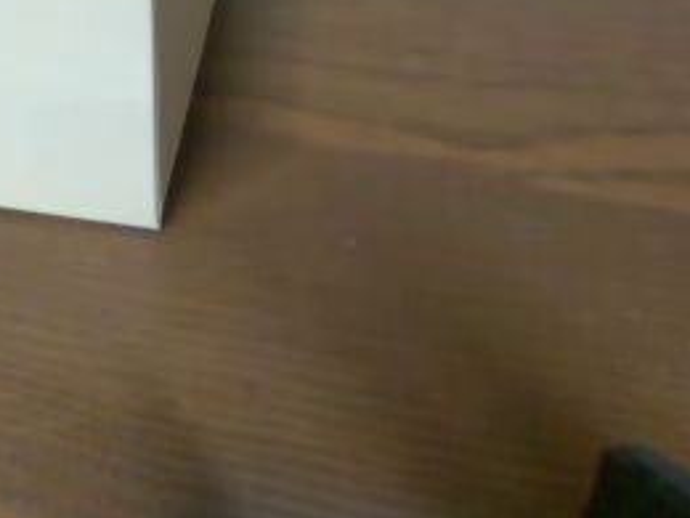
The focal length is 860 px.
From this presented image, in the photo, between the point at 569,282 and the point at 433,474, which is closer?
the point at 433,474

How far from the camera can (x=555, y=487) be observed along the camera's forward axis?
0.824 ft

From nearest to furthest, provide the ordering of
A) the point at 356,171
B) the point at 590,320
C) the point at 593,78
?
the point at 590,320 < the point at 356,171 < the point at 593,78

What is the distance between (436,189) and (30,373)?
154 mm

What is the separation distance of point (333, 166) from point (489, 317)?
78 millimetres

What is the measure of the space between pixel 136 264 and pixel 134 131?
0.160ft

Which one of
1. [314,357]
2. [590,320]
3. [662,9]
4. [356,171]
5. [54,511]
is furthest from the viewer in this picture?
[662,9]

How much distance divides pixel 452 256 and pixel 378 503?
9.1 cm

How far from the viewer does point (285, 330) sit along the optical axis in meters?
0.268

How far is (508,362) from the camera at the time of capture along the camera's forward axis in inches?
10.79

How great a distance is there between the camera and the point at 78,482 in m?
0.227

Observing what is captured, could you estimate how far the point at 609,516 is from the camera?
0.103 metres

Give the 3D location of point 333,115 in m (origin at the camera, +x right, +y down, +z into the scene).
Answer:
(-0.005, -0.055, 0.332)

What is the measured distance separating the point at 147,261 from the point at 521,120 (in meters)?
0.157

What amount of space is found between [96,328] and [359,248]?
91mm

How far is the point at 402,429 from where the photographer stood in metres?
0.254

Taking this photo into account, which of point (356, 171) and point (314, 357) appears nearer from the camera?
point (314, 357)

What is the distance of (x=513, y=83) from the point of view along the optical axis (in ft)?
1.176

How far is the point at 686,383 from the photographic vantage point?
0.279m

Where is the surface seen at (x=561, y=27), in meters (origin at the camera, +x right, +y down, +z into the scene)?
(0.091, -0.100, 0.389)

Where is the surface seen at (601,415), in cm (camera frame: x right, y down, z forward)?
(7.1, 4.4, 26.8)

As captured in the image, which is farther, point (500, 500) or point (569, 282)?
point (569, 282)

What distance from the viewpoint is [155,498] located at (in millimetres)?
228
